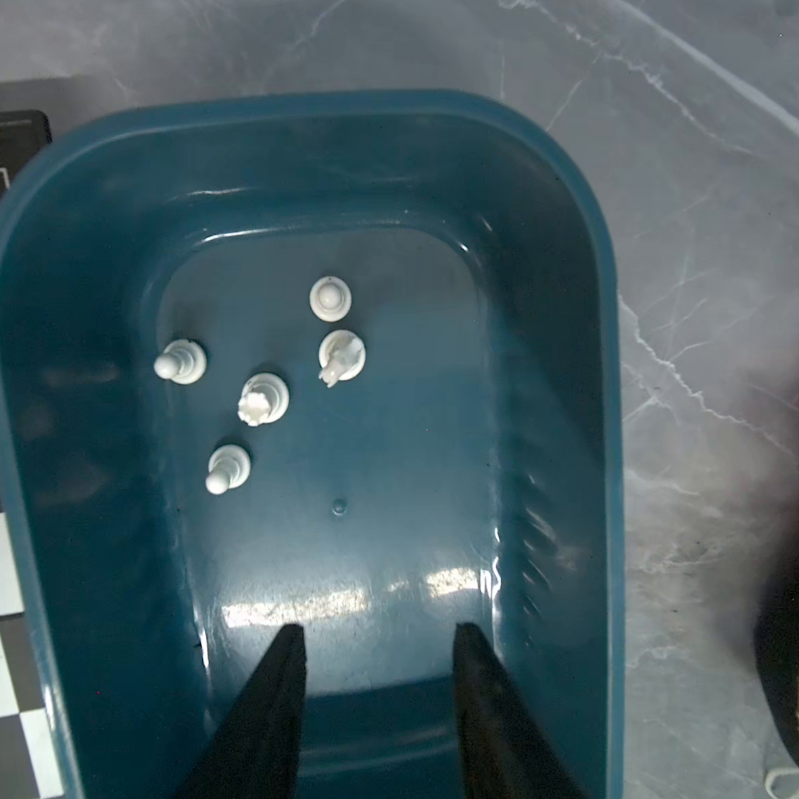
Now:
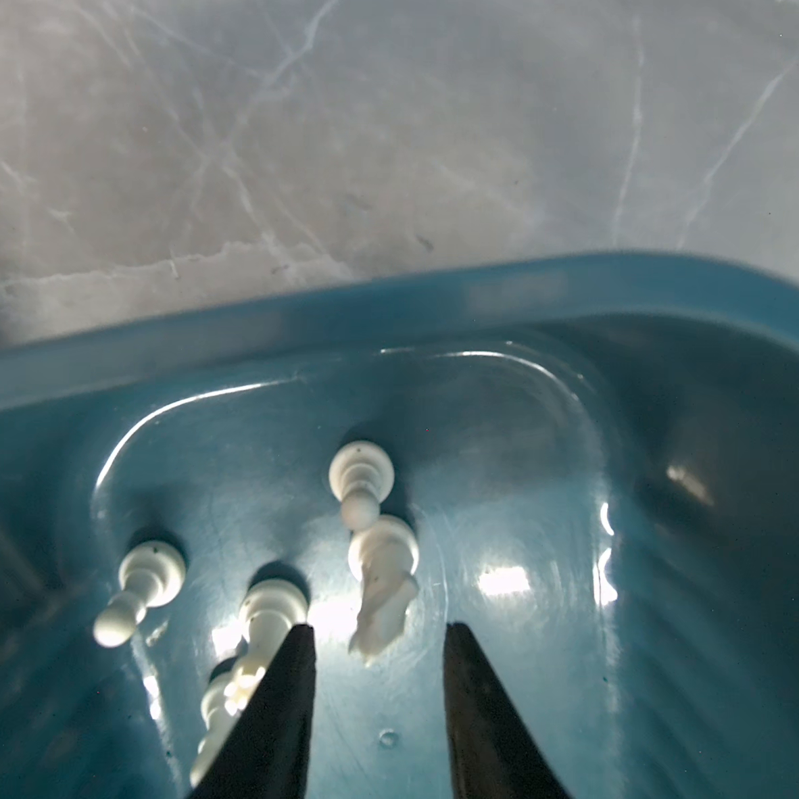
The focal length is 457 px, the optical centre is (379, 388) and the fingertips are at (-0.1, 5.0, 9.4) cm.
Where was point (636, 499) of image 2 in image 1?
[501, 324]
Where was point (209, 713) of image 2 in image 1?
[216, 464]
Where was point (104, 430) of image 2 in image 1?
[167, 252]
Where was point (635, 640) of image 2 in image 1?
[506, 425]
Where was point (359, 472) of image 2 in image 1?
[329, 294]
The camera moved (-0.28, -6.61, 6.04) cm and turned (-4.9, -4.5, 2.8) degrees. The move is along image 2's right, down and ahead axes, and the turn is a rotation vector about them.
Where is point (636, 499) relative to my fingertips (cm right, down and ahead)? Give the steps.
In image 1: (501, 324)
Lens distortion: small
Without the rotation = (501, 324) rotated by (4.9, 4.5, -2.8) degrees = (538, 274)
Disparity in y = 274 - 499 = -225 px
Pixels from centre = 274 - 388 = -114 px
Depth = (focal length × move down - pixels from centre × move ahead) / disparity = (457 × (-6.61) - (-114) × 6.04) / (-225) = (-3020.77 - (-688.56)) / (-225) = -2332.21 / (-225) = 10.4 cm
Right of the camera = (x - centre x) × depth / focal length = (636 - 379) × 10.4 / 457 = 5.8 cm
Down from the camera = (y - centre y) × depth / focal length = (499 - 388) × 10.4 / 457 = 2.5 cm
From the fingertips = (right, down, depth) - fingertips = (5.8, 2.5, 10.4) - (-0.1, 5.0, 9.4) = (5.9, -2.5, 1.0) cm
Would the fingertips close on that exact spot? no
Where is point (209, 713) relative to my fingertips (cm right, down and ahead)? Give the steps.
In image 1: (216, 464)
Lens distortion: small
Without the rotation = (216, 464) rotated by (4.9, 4.5, -2.8) degrees = (260, 430)
Disparity in y = 430 - 713 = -283 px
Pixels from centre = 430 - 388 = 42 px
Depth = (focal length × move down - pixels from centre × move ahead) / disparity = (457 × (-6.61) - 42 × 6.04) / (-283) = (-3020.77 - 253.68) / (-283) = -3274.45 / (-283) = 11.6 cm
Right of the camera ≈ -4.3 cm
Down from the camera ≈ 7.8 cm
From the fingertips = (right, down, depth) - fingertips = (-4.3, 7.8, 11.6) - (-0.1, 5.0, 9.4) = (-4.2, 2.8, 2.2) cm
Would the fingertips close on that exact spot? no
